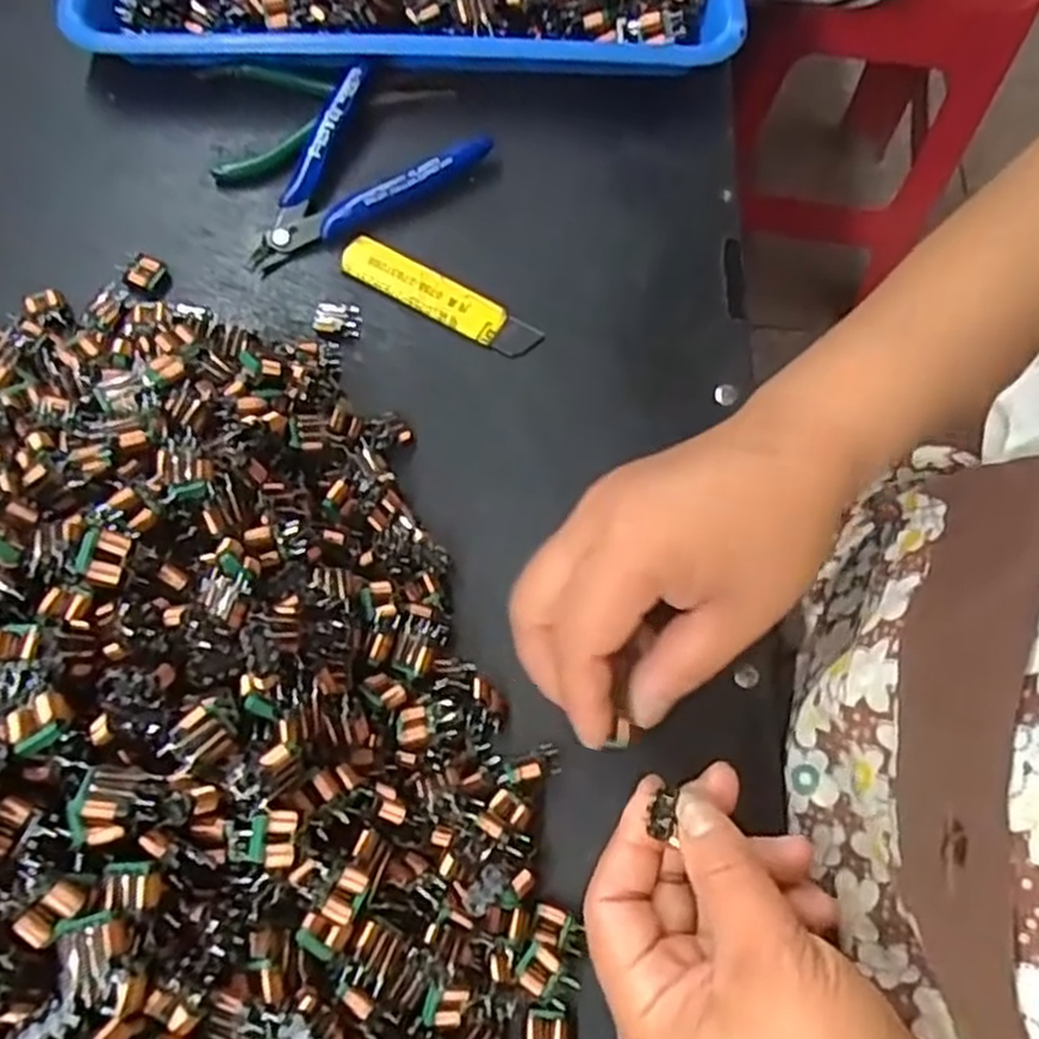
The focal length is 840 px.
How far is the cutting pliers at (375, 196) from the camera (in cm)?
39.3
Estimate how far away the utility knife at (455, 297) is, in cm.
38.0
